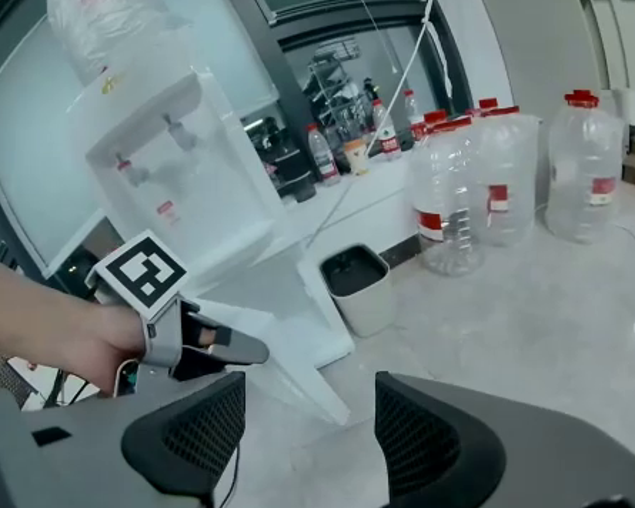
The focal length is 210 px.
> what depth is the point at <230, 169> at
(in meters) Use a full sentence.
Seen from the camera, the point at <230, 169> lies at a depth of 0.357 m.
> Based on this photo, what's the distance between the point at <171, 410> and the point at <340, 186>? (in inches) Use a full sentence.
The estimated distance from the point at <340, 186> to the point at <171, 410> is 30.3 in.
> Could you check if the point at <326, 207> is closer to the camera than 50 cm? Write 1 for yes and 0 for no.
0
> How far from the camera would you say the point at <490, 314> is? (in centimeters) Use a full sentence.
The depth of the point at <490, 314> is 50.4 cm.
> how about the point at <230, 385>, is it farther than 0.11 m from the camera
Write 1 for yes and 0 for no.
0
